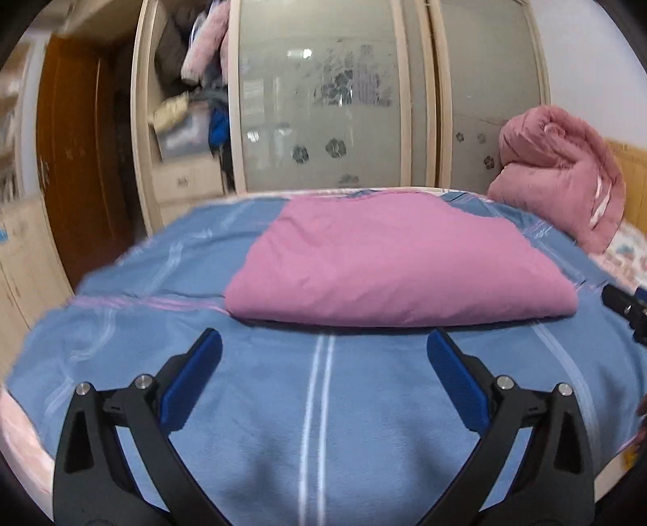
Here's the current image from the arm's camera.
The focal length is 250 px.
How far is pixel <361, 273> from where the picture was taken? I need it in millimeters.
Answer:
302
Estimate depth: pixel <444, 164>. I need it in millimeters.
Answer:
1065
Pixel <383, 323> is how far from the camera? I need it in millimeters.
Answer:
292
